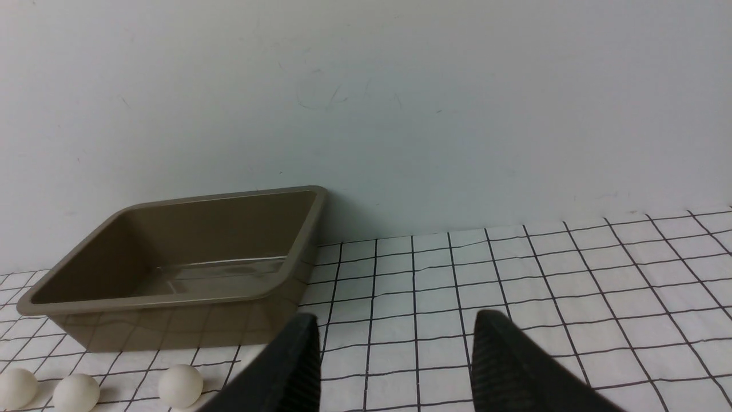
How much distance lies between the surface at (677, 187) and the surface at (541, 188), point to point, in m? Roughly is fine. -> roughly 0.16 m
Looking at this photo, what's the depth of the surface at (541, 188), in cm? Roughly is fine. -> Maybe 64 cm.
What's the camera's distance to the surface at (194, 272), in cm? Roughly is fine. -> It's about 71 cm away.
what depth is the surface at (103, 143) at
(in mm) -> 682 mm or so.
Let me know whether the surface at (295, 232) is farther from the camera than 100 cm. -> No.
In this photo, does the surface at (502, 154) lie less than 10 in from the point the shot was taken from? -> No.
